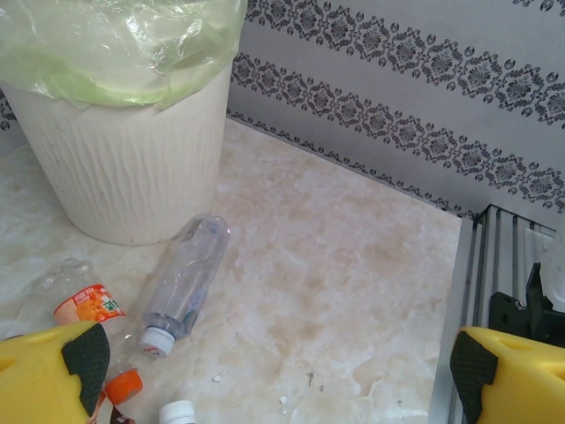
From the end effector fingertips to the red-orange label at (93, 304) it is 31.4 centimeters.
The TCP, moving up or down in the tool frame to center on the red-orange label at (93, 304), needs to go 15.8 centimeters down.
